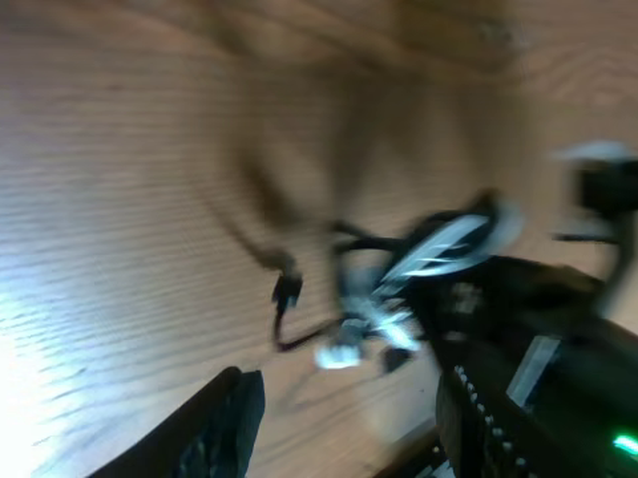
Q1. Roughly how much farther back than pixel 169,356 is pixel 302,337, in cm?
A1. 6.2cm.

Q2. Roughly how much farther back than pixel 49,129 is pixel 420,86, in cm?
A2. 12.6cm.

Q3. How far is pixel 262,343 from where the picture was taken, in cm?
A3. 28.0cm.

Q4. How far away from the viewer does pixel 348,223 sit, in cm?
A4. 29.7cm.

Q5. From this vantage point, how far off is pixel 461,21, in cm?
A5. 30.8cm.

